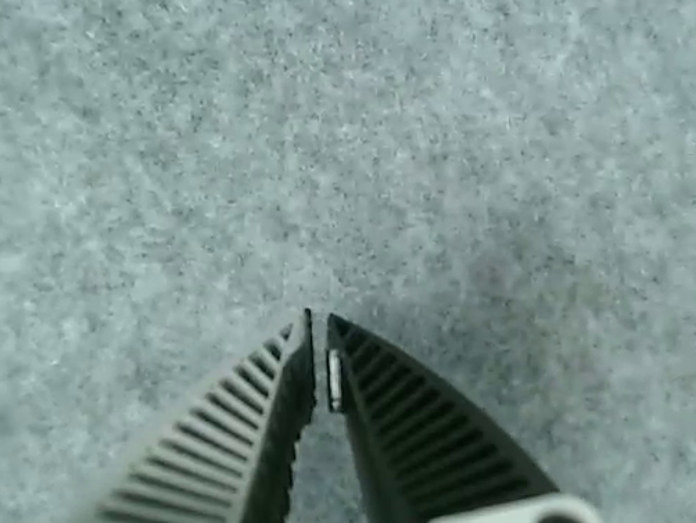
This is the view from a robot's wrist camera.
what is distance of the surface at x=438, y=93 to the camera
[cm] Approximately 15.7 cm.
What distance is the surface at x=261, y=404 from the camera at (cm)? Depth: 9.9 cm.
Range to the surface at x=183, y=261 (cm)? That's 14.6 cm.
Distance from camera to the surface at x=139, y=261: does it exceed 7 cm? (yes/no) Yes
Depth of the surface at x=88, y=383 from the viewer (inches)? It's about 5.6 in away.
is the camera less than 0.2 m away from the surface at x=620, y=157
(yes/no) Yes
